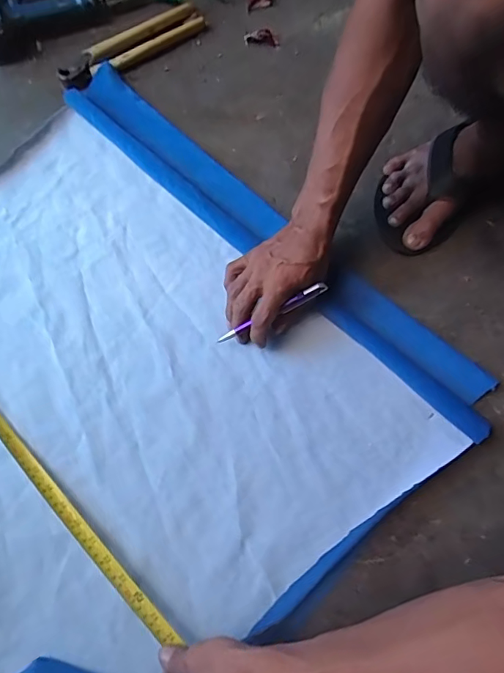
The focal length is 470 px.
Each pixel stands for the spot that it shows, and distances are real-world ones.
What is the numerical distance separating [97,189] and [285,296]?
298 millimetres

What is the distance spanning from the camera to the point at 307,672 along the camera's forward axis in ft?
1.20

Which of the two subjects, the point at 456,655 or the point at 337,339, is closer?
the point at 456,655

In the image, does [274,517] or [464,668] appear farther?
[274,517]

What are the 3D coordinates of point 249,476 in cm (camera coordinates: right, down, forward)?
(-0.3, 16.0, 54.5)

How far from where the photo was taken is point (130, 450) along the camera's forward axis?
54.3 cm

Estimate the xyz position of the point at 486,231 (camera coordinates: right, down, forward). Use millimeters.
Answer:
(311, -139, 629)

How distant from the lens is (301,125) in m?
0.65

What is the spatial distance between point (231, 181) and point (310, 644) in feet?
1.70

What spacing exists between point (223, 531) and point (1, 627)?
0.809ft

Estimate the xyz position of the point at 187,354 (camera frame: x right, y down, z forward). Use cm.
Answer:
(-7.8, 2.2, 57.6)

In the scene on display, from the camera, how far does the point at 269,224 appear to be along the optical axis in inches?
24.00

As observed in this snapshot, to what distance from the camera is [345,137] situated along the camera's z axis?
0.47m

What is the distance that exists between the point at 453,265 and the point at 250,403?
0.32 metres

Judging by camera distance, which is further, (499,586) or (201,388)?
(201,388)

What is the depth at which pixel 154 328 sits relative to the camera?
582mm

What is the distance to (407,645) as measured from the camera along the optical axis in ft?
1.12

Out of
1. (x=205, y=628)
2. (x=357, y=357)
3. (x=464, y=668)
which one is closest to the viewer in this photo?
(x=464, y=668)

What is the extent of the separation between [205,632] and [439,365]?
0.40 m

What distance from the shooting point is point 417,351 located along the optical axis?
0.59 meters

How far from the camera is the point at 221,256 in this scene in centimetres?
61.1

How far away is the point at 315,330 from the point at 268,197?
0.19m

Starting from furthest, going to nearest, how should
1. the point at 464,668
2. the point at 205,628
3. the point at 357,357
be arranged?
the point at 357,357 → the point at 205,628 → the point at 464,668
